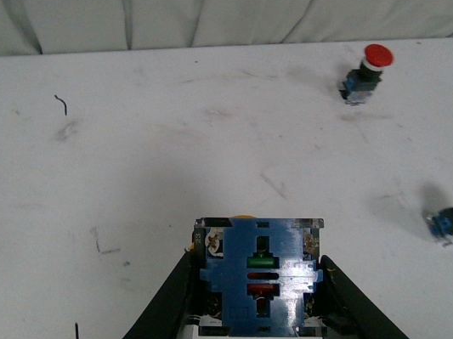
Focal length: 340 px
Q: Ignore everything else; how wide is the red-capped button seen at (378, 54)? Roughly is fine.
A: Close to 36 mm.
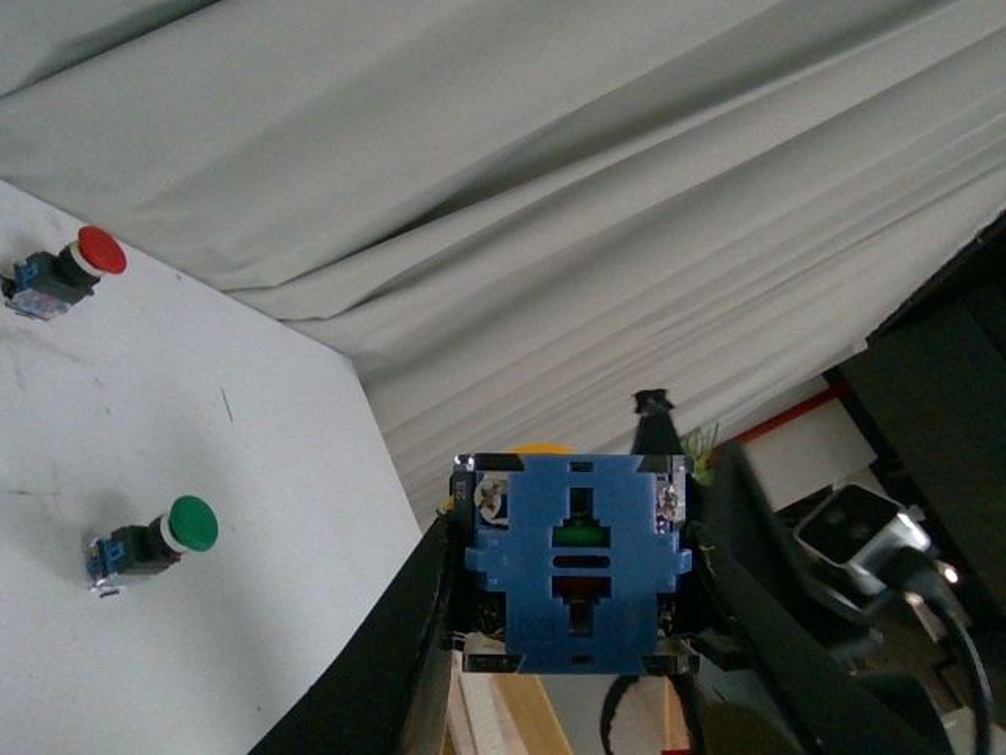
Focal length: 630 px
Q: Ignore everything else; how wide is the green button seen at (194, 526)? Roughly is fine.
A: Close to 37 mm.
